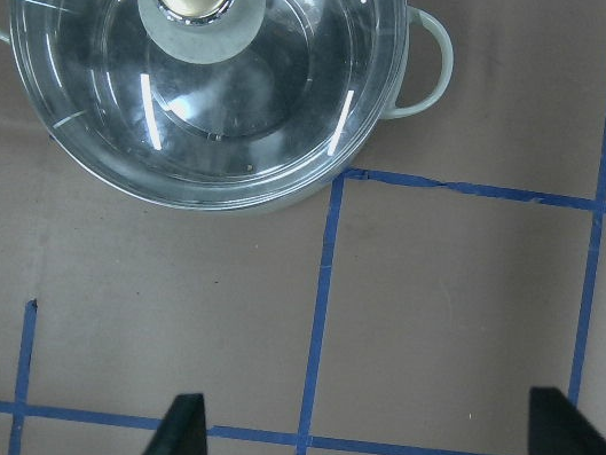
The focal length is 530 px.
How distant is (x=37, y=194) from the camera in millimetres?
461

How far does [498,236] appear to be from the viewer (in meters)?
0.465

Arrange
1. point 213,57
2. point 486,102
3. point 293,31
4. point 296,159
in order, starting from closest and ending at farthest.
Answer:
1. point 213,57
2. point 296,159
3. point 293,31
4. point 486,102

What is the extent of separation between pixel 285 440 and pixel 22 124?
1.158 feet

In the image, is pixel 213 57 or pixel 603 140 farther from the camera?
pixel 603 140

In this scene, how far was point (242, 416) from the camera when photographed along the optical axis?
0.470 meters

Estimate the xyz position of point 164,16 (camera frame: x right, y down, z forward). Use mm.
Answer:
(-72, -110, 278)

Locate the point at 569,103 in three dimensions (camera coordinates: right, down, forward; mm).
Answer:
(237, -110, 461)

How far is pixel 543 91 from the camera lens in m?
0.460

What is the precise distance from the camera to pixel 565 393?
471mm

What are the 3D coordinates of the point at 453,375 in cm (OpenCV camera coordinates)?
(13.2, 13.0, 47.0)

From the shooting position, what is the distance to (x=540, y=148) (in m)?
0.462

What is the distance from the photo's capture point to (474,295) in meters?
0.467

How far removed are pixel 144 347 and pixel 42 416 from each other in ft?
0.342

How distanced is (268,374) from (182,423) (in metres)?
0.348

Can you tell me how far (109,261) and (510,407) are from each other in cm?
37.3

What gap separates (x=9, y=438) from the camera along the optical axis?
46.9cm

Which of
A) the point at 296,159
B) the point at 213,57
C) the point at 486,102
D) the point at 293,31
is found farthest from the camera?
the point at 486,102

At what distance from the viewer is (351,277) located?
0.465m

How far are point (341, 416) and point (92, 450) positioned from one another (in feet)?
0.709

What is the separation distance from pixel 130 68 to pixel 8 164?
15.9 centimetres

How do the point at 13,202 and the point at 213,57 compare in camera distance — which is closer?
the point at 213,57

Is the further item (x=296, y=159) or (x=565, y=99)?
(x=565, y=99)
